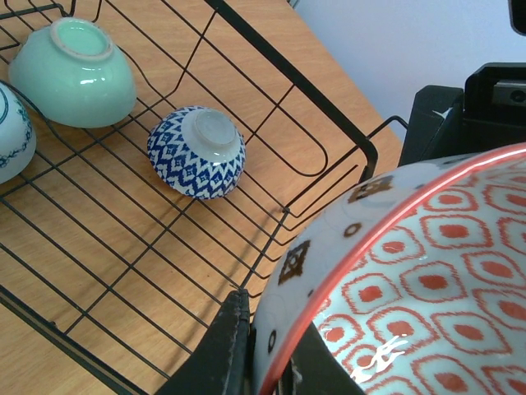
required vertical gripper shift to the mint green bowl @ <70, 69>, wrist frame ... up by 4.7cm
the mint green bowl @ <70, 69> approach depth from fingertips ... 24.4cm
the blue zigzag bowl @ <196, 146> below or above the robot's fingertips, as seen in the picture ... above
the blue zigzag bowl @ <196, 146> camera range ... 33.2cm
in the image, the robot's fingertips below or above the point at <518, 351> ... above
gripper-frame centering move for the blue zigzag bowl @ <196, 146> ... left by 7.1cm, then down by 2.8cm
